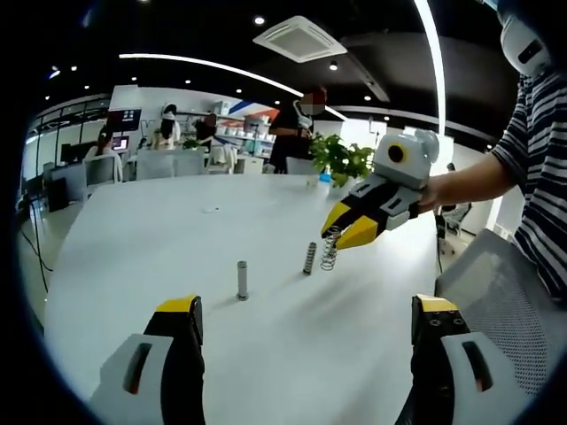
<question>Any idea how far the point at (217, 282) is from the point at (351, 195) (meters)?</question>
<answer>0.23 m</answer>
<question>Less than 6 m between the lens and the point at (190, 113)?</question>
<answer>yes</answer>
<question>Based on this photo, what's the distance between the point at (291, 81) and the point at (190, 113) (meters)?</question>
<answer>2.64 m</answer>
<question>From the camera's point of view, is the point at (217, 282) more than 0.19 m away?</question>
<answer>yes</answer>
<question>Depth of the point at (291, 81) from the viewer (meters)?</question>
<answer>3.52 m</answer>
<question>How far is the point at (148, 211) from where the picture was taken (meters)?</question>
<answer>0.41 m</answer>
